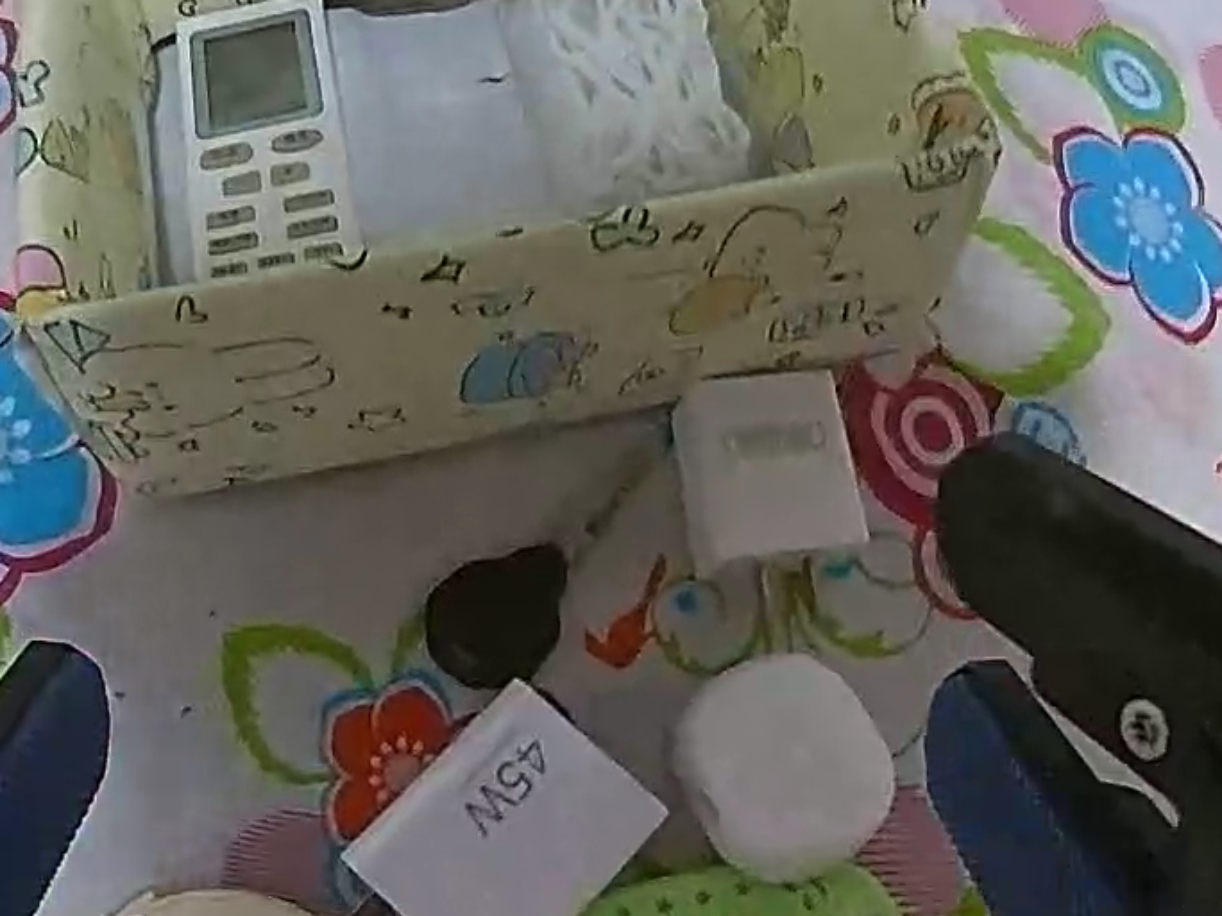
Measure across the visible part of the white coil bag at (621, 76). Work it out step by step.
True size ≈ 5.8 cm
Edge pixels: (522, 103), (714, 52)
Size in pixels = √((714 - 522)² + (103 - 52)²) = 199 px
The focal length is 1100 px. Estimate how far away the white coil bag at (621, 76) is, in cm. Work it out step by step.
Depth = focal length × true size / size in pixels = 1100 × 5.8 / 199 = 32.1 cm
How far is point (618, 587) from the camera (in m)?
0.268
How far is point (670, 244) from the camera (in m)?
0.200
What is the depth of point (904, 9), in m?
0.229
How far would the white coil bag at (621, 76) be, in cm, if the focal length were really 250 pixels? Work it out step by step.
Depth = focal length × true size / size in pixels = 250 × 5.8 / 199 = 7.3 cm
